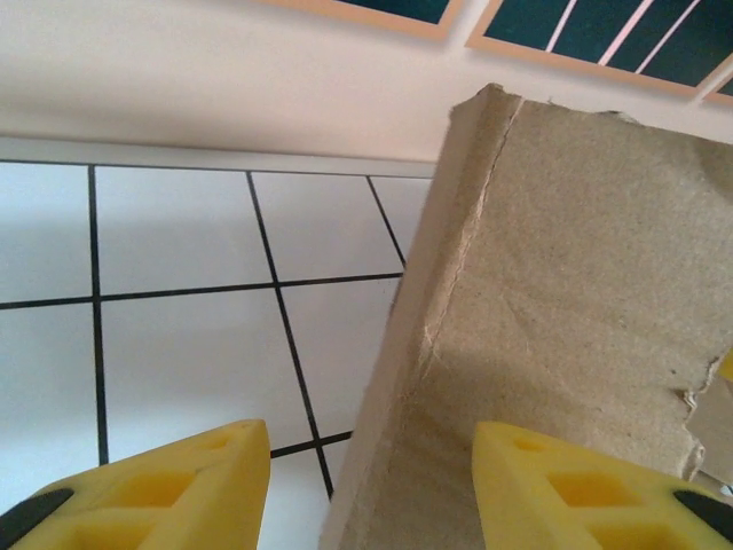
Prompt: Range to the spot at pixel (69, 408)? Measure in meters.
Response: approx. 0.208 meters

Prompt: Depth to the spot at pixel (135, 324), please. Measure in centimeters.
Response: approx. 24.1 centimeters

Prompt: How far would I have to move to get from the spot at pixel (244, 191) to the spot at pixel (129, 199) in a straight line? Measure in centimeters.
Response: approx. 7.4 centimeters

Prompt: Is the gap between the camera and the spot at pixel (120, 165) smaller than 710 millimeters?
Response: yes

